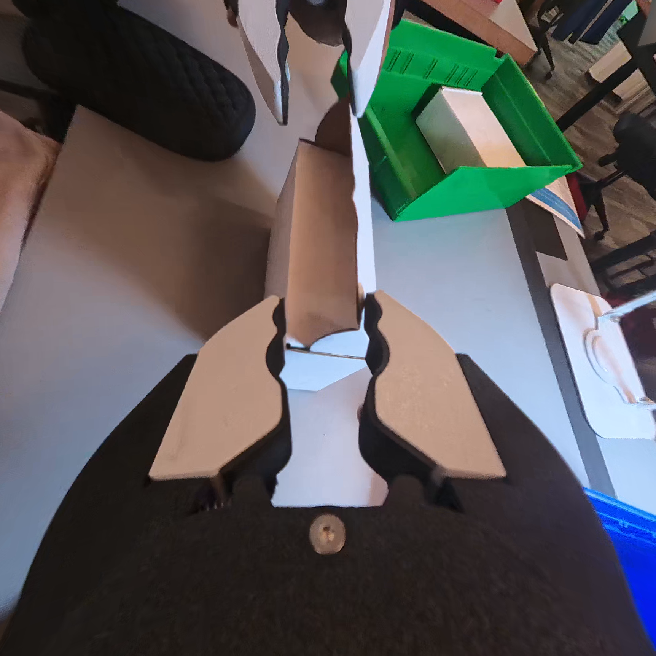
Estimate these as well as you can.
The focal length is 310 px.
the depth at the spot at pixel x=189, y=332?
Roughly 23.7 cm from the viewpoint.
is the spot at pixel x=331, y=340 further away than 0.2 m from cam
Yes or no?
no
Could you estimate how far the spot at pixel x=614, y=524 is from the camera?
I'd estimate 26.9 cm.
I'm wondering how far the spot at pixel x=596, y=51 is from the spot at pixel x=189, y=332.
I get 649.0 cm.
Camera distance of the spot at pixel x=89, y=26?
The depth is 26.4 cm.
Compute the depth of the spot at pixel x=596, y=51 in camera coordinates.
Its depth is about 402.3 cm.
